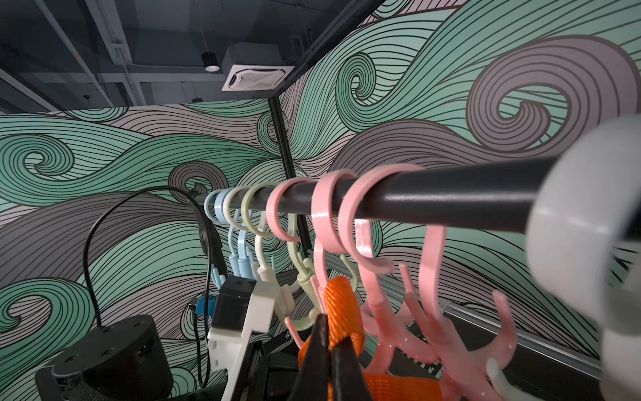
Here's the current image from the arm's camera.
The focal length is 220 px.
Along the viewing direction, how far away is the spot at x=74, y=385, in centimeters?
16.3 centimeters.
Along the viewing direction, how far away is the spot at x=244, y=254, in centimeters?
24.1 centimeters.
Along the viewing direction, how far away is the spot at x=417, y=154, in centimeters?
43.8 centimeters.
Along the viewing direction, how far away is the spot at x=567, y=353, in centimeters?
31.2 centimeters.
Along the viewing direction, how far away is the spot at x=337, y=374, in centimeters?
6.4 centimeters.
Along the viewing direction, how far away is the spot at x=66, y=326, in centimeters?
54.3 centimeters.
